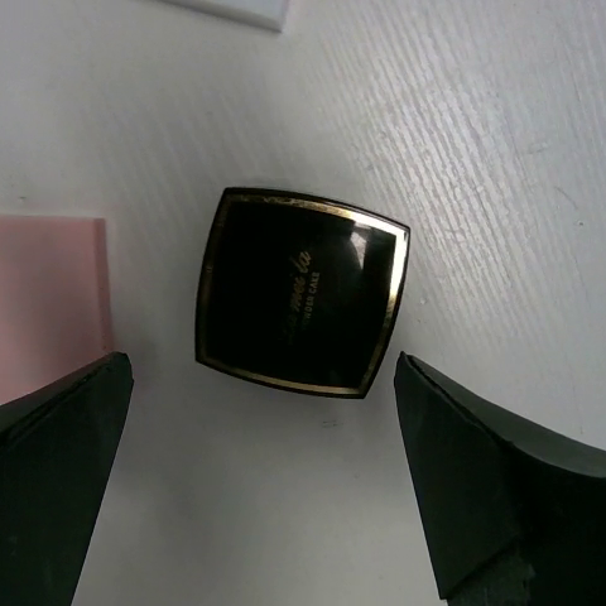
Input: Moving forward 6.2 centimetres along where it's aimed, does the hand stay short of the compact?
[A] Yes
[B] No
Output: B
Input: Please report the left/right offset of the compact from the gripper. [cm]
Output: right by 1.3 centimetres
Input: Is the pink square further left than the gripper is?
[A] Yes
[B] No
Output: A
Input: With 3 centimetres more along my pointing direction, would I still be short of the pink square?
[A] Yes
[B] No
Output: A
